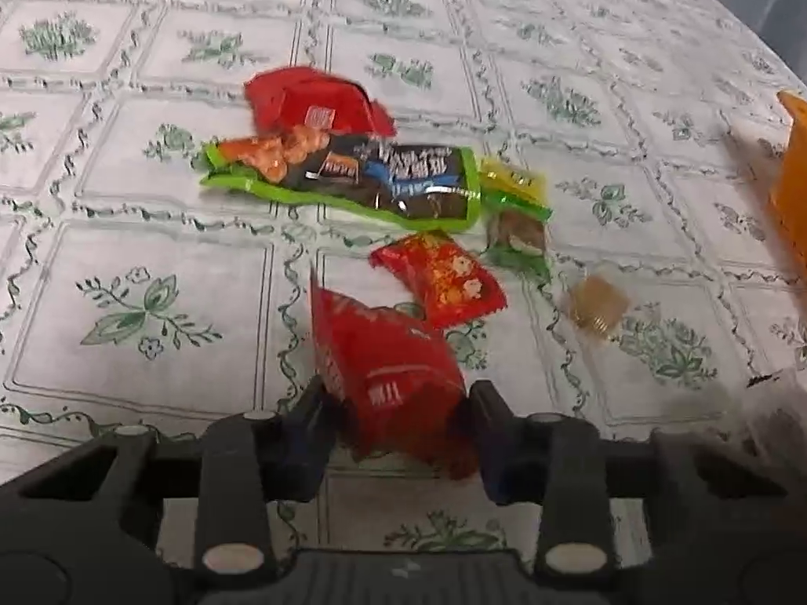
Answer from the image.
**Question:** Suppose the green-and-yellow wrapped sweet at <515, 220> is centered in the frame; which way should the camera turn to center the red snack packet at <390, 369> instead, right or left?
**Answer:** left

**Question:** If the gripper always grabs whichever remaining object is closest to the camera, would it grab the red snack packet at <390, 369> later than the small red packet at <441, 275>?
**Answer:** no

**Question:** If this photo were flipped top to bottom, would the red snack packet at <390, 369> appear to the right or left of the green-and-yellow wrapped sweet at <515, 220>?
**Answer:** left

**Question:** If the long green-edged packet at <343, 177> were perfectly sharp in this shot, would any blur on the red snack packet at <390, 369> come from it being in front of the focus or behind the focus?
**Answer:** in front of the focus

**Question:** If y grows downward from the top of the photo, does the red snack packet at <390, 369> have a smaller y than the small red packet at <441, 275>?
**Answer:** no

